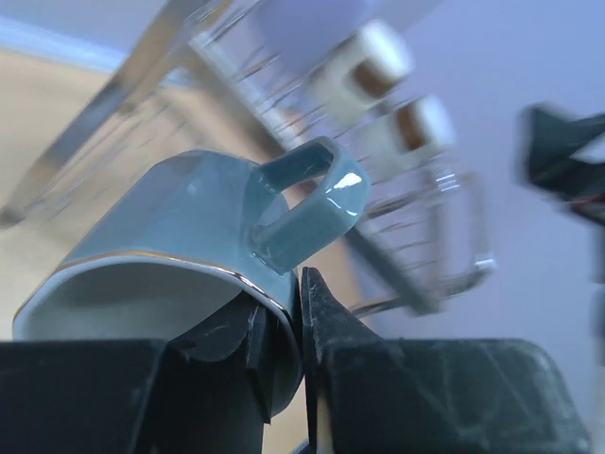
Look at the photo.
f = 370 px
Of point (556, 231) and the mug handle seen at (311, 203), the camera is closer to the mug handle seen at (311, 203).
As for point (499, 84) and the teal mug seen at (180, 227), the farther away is point (499, 84).
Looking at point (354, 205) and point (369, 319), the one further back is point (369, 319).
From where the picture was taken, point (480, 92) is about 741 millimetres away.
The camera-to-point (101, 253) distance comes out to 97 millimetres.
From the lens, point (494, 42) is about 716 millimetres away.
